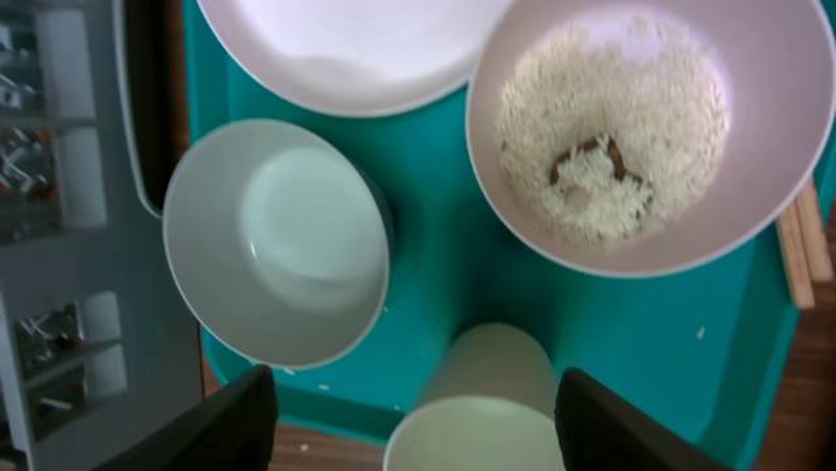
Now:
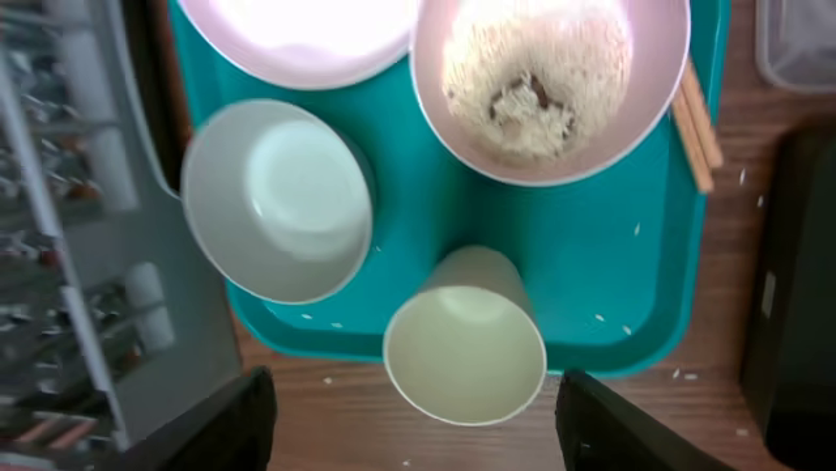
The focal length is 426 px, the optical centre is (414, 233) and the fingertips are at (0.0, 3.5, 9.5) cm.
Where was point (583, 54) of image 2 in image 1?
[668, 119]
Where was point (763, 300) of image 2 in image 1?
out of view
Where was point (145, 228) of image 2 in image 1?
[112, 249]
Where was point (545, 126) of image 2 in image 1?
[618, 201]
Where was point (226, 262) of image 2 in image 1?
[202, 306]
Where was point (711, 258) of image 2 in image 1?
[789, 381]
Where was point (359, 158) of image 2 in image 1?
[380, 203]
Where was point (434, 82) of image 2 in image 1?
[488, 129]
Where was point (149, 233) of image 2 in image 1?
[116, 256]
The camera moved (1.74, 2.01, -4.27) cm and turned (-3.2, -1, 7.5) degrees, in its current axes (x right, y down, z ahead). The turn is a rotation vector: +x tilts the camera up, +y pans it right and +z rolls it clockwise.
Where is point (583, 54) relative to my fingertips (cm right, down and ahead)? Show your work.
Match in image 1: (668, 119)
Lens distortion: small
With the camera's turn undone = (668, 119) rotated by (3.2, 1, -7.5) degrees = (664, 58)
Disparity in x = 664 - 583 = 81 px
Pixels from centre = 664 - 414 = 250 px
Depth = (focal length × move right - pixels from centre × move ahead) / disparity = (426 × 1.74 - 250 × (-4.27)) / 81 = (741.24 - (-1067.5)) / 81 = 1808.74 / 81 = 22.3 cm
Right of the camera = (x - centre x) × depth / focal length = (583 - 414) × 22.3 / 426 = 8.8 cm
Down from the camera = (y - centre y) × depth / focal length = (54 - 233) × 22.3 / 426 = -9.4 cm
From the fingertips = (right, down, depth) - fingertips = (8.8, -9.4, 22.3) - (0.0, 3.5, 9.5) = (8.8, -12.9, 12.8) cm
Would closing now pinch that exact spot? no
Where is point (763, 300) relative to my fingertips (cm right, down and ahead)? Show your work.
Match in image 1: out of view, so can't triangulate
Estimated depth ≈ 23.0 cm
Right of the camera ≈ 19.1 cm
Down from the camera ≈ 3.6 cm
From the fingertips = (right, down, depth) - fingertips = (19.1, 3.6, 23.0) - (0.0, 3.5, 9.5) = (19.1, 0.1, 13.5) cm
Would closing now pinch that exact spot? no
